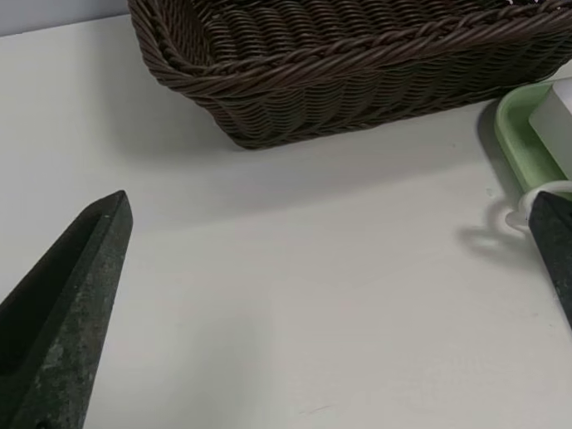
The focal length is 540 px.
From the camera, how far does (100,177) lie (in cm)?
35.4

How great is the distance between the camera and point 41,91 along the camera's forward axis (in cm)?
40.1

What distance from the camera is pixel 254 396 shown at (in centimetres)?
27.4

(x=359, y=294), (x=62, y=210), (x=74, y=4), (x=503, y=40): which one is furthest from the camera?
(x=74, y=4)

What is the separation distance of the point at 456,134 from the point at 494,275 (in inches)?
4.03

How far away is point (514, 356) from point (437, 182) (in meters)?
0.113

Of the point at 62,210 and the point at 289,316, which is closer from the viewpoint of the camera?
the point at 289,316

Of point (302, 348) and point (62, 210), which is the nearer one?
point (302, 348)

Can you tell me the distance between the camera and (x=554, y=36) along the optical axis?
0.944ft

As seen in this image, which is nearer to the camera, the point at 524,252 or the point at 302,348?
the point at 302,348

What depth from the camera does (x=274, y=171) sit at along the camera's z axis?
1.142ft

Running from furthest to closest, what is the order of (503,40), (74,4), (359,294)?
(74,4), (359,294), (503,40)

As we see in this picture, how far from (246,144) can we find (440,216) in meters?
0.129

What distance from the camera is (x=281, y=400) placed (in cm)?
27.2

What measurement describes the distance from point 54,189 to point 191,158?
0.092 m

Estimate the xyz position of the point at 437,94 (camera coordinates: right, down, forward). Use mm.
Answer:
(97, -77, 344)

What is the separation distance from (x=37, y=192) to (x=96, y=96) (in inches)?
3.45

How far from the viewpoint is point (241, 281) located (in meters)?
0.308

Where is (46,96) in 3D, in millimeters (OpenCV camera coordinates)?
(-178, -88, 397)

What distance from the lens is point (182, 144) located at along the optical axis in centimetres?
36.5

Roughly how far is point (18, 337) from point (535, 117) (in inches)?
13.16

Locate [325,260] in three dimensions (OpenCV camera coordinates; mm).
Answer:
(23, 27, 312)

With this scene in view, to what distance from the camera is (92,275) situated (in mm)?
94
